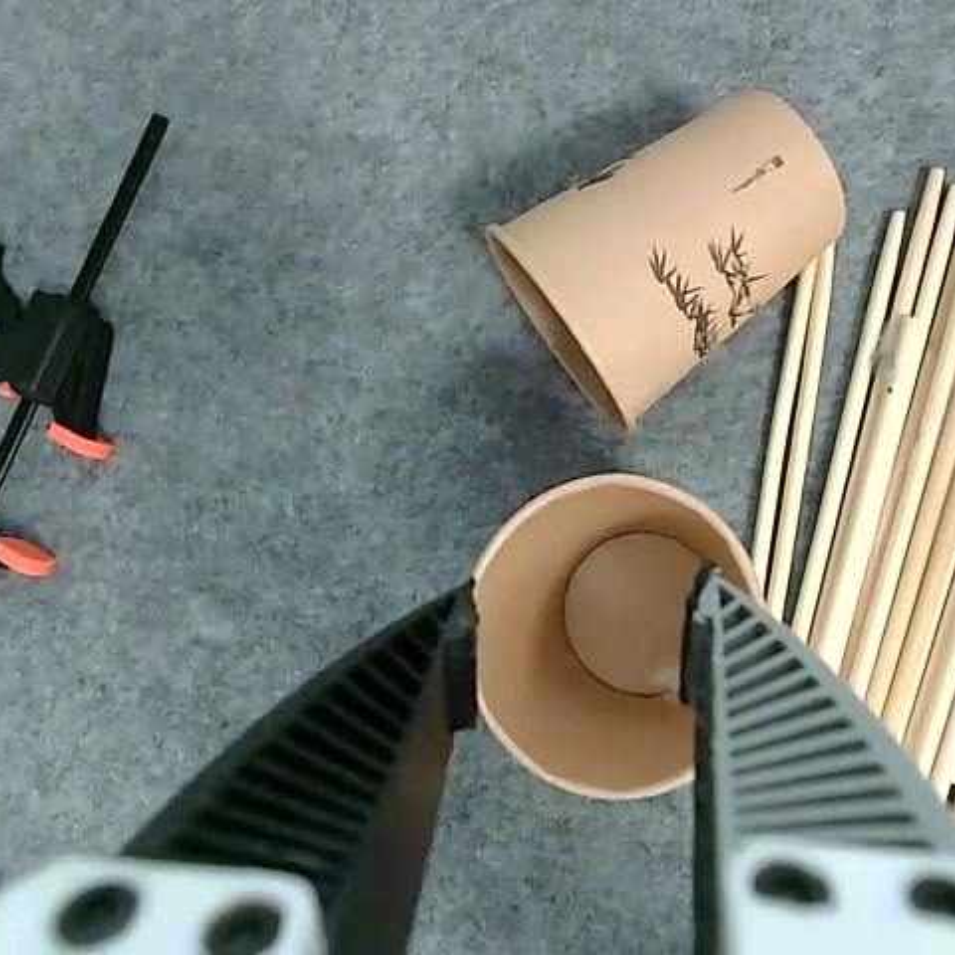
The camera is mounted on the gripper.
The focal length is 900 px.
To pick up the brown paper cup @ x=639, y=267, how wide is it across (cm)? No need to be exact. 6 centimetres.
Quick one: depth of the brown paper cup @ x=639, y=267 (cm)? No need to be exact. 24 centimetres.
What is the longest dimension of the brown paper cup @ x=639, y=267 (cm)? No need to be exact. 10 centimetres.
